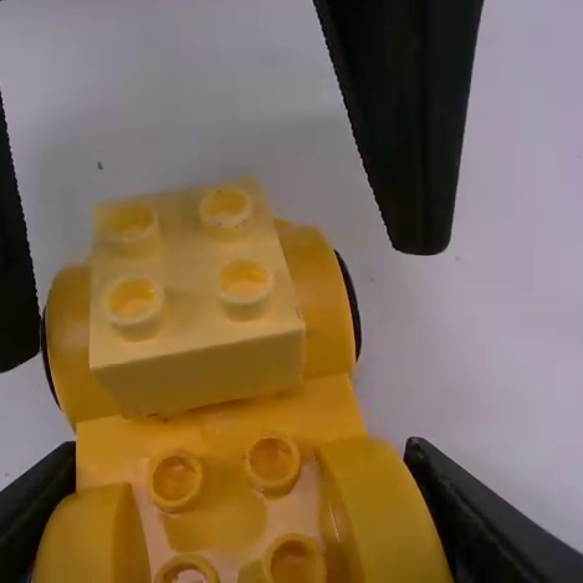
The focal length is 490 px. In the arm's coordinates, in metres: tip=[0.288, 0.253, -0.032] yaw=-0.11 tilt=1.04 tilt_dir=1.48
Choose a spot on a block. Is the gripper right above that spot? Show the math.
Block: at (195, 316)
Spot straight below the gripper: (243, 469)
Error right in the picture: about -0.006 m
Error up in the picture: about 0.015 m
Picture right, in the arm's axes = (cos(yaw), sin(yaw)) = (cos(-0.11), sin(-0.11)) = (0.994, -0.110)
Picture up, in the arm's axes = (-sin(yaw), cos(yaw)) = (0.110, 0.994)
Move = error right * picture right + error up * picture up = -0.006 * (0.994, -0.110) + 0.015 * (0.110, 0.994) = (-0.004, 0.016) m
Goal = tip + move = (0.288, 0.253) + (-0.004, 0.016) = (0.284, 0.269) m
Length of the move = sqrt((-0.004)^2 + 0.016^2) = 0.016 m
Lined up (within 0.02 m)? 0.016 < 0.02, so yes
